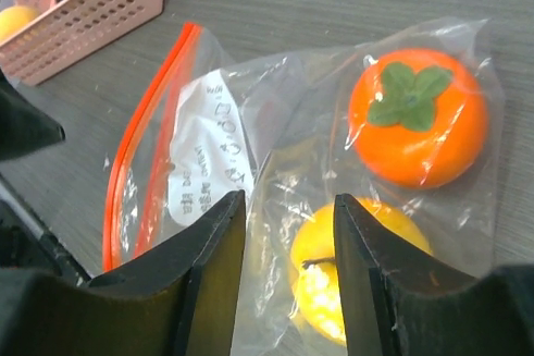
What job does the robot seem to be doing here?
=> Handling a bag of fruit
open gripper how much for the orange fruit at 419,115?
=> approx. 3.1 inches
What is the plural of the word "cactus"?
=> The plural of "cactus" is "cacti", though "cactuses" is also accepted.
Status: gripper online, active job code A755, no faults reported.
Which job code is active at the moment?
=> The active job code is A755.
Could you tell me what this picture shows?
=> Dark gripper fingers are positioned over a clear plastic bag holding two fruit-like items, one orange with a green leafy top and one yellow, on a grey wood-grain surface with part of a pink basket in the corner.
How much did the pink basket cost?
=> I can't tell the basket's price from a photo.
